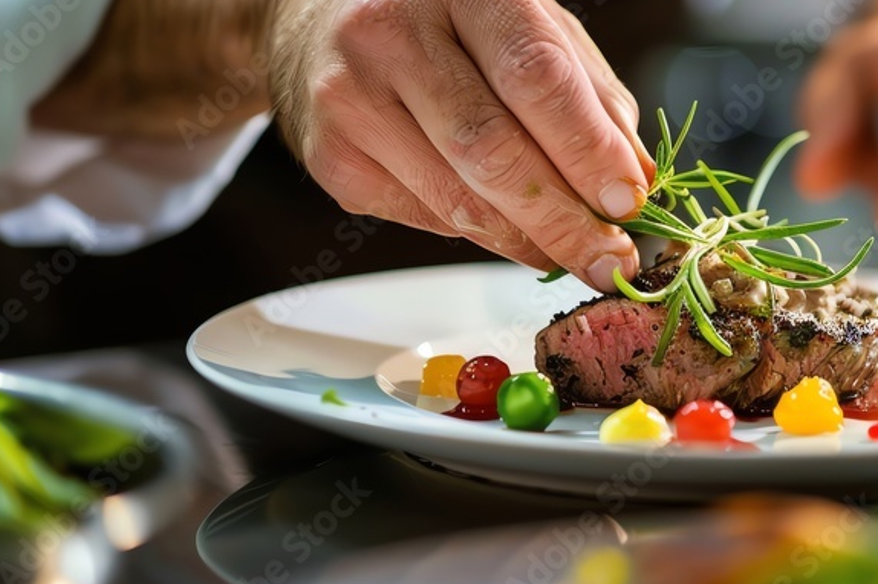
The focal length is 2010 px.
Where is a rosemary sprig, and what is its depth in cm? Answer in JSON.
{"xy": [721, 236], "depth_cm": 53.7}
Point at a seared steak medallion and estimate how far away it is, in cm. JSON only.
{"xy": [741, 318], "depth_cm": 52.5}
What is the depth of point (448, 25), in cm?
49.2
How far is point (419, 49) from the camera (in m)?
0.490
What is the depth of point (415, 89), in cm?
49.1
